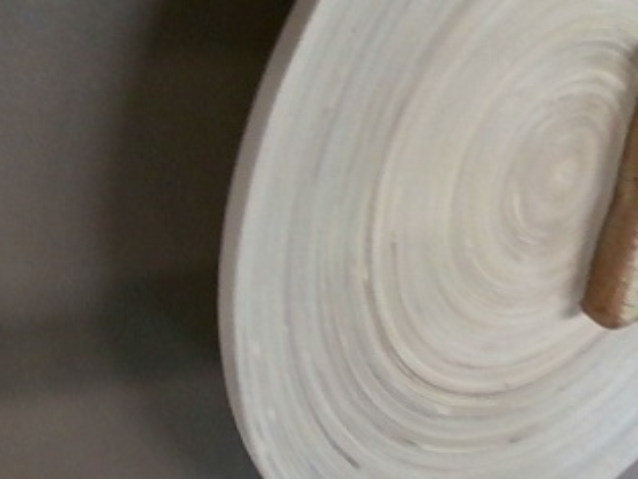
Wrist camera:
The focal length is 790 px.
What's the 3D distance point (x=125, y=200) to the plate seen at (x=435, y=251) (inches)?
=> 4.2 inches
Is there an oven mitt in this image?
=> Nope
